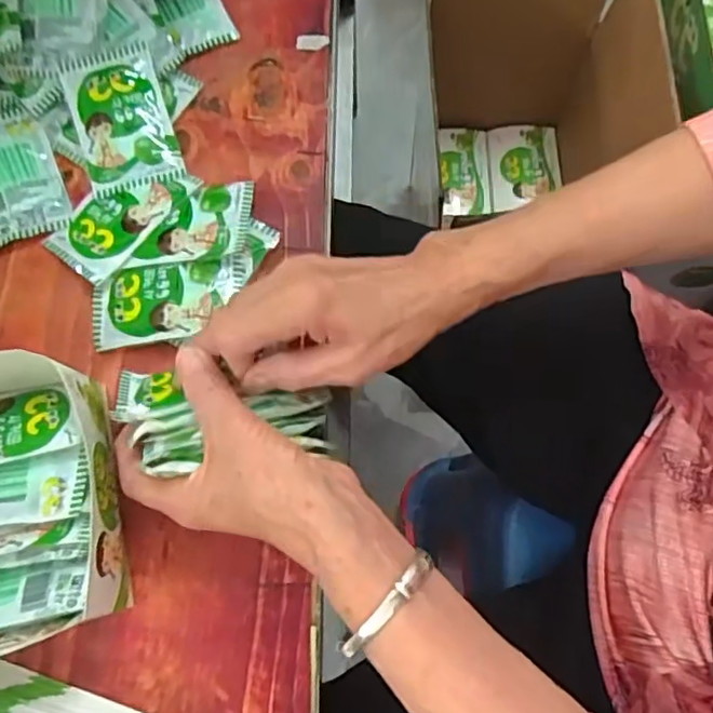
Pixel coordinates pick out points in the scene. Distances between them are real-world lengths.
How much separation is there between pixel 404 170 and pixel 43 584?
98.5cm

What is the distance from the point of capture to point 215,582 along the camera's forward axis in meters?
0.393

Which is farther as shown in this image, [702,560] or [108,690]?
[108,690]

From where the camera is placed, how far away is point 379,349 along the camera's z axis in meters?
0.334

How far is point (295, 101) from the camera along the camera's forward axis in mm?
485

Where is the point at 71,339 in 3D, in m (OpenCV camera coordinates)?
(-0.193, -0.011, 0.439)

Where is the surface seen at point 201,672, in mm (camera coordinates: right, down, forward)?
(-91, 185, 378)

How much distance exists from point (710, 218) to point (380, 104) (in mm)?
1017

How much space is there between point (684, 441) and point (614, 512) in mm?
60

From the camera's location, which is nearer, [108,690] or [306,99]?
[108,690]

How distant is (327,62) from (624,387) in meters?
0.330

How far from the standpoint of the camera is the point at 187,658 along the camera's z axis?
1.249 ft

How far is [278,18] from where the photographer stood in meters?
0.515

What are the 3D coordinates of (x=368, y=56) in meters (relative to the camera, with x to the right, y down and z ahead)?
(0.024, -0.590, 1.272)

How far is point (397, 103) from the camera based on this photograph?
126.1 cm

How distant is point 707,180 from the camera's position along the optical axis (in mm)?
331

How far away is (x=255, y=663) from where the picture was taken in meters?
0.379

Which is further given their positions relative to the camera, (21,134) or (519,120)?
(519,120)

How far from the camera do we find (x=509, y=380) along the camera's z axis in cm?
44.5

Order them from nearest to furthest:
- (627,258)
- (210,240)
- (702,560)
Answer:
(702,560) < (627,258) < (210,240)

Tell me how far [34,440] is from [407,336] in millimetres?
220

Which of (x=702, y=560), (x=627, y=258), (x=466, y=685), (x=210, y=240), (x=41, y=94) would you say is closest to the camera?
(x=466, y=685)

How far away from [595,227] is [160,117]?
12.56 inches
